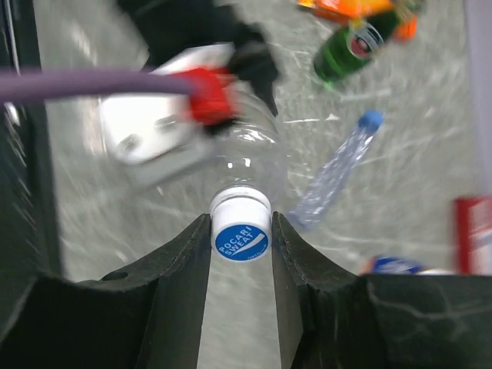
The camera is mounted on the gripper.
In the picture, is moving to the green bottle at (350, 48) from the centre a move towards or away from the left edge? away from
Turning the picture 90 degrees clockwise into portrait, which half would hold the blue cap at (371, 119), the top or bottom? bottom
